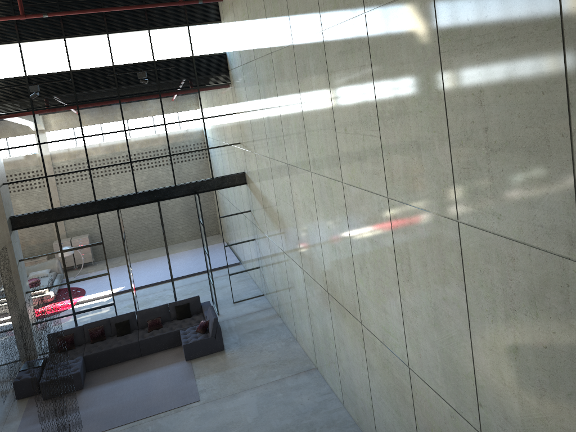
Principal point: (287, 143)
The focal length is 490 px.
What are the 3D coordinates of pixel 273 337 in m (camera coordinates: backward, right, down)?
(-12.40, -0.36, 4.86)

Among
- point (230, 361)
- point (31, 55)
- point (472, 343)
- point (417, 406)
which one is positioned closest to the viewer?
point (472, 343)

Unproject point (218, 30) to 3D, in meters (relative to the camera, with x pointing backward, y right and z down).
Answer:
(-14.15, -1.99, -3.25)

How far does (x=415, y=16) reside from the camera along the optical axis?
496 cm

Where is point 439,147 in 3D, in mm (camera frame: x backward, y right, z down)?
(-4953, 1516, 32)

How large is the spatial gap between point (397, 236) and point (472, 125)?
2.18 m

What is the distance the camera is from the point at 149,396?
1059 centimetres

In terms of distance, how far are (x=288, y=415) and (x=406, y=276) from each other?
5.00 meters

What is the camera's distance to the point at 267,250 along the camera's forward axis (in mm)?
13470

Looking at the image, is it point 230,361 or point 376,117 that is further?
point 230,361

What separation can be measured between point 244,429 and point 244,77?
7.78 meters

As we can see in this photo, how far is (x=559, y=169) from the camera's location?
3.56 metres

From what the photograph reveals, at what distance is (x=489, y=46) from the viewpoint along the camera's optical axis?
13.3 feet

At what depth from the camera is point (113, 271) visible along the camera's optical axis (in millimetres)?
19149

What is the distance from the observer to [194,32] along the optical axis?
45.8 feet

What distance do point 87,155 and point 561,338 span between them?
12142 mm

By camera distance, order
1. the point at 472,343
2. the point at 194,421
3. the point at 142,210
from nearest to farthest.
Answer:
1. the point at 472,343
2. the point at 194,421
3. the point at 142,210

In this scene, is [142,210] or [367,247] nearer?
[367,247]

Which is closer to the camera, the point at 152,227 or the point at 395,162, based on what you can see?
the point at 395,162

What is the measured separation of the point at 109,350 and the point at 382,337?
796 cm

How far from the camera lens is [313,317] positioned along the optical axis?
33.8 ft

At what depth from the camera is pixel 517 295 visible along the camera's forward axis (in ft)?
13.8

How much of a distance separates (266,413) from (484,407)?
18.7ft
